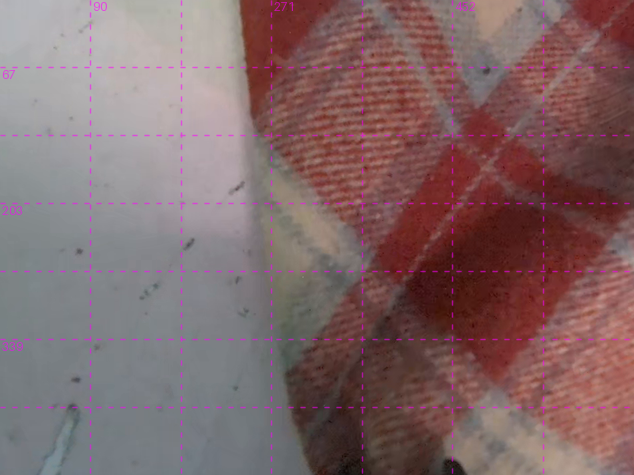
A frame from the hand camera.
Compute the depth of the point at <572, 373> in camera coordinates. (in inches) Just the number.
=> 3.4
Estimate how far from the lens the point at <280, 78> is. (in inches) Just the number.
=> 4.2
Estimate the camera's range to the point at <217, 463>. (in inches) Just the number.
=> 4.4
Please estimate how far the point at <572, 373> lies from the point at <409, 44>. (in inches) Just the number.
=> 3.1
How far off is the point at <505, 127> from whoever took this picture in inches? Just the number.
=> 4.1
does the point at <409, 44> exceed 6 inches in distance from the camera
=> No.
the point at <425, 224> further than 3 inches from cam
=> Yes.
